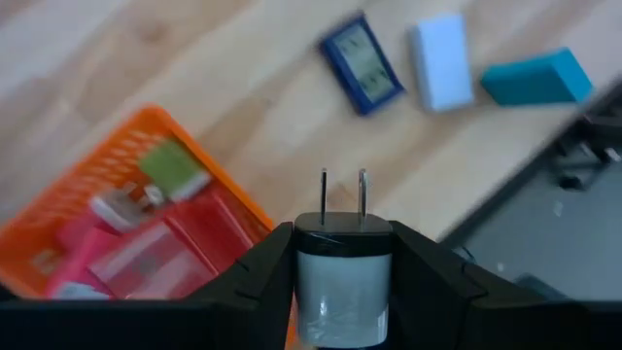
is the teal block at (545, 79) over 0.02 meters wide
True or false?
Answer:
true
